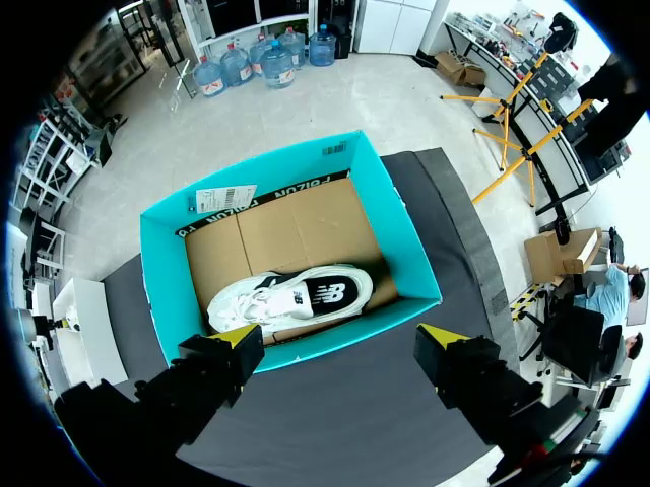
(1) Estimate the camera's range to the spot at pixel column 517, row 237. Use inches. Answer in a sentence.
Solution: The distance from the camera to the spot at pixel column 517, row 237 is 52.8 in.
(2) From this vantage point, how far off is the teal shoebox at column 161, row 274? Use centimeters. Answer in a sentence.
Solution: In camera coordinates, the teal shoebox at column 161, row 274 has a depth of 26.8 cm.
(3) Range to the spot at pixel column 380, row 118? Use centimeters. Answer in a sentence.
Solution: The spot at pixel column 380, row 118 sits 146.6 cm from the camera.
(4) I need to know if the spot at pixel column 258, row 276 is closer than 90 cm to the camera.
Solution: yes
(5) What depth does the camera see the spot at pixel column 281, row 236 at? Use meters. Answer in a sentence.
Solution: The estimated depth of the spot at pixel column 281, row 236 from the camera is 0.407 m.
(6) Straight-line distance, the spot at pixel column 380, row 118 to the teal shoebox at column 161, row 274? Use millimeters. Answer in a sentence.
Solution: Going straight from the spot at pixel column 380, row 118 to the teal shoebox at column 161, row 274 covers 1745 mm.
